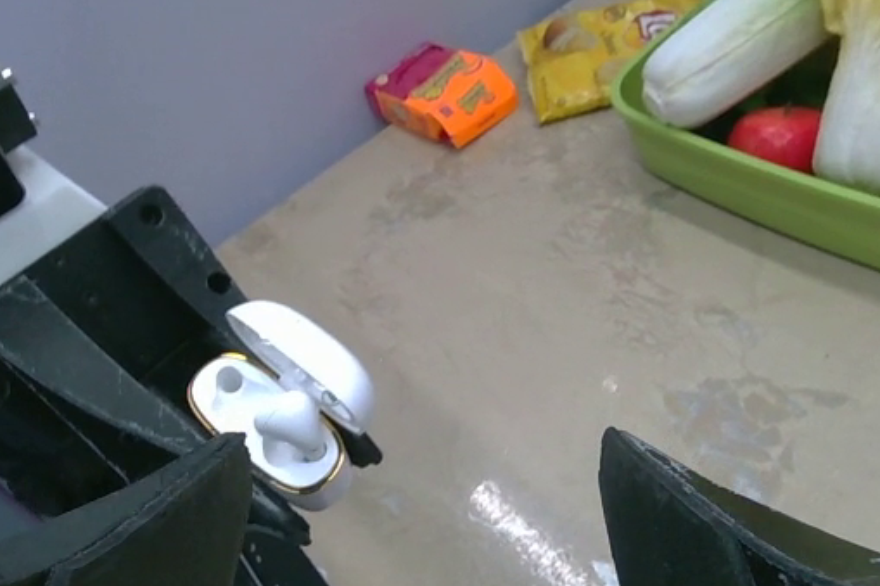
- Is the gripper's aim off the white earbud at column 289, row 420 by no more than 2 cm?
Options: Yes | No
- No
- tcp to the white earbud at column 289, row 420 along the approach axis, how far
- 2.0 cm
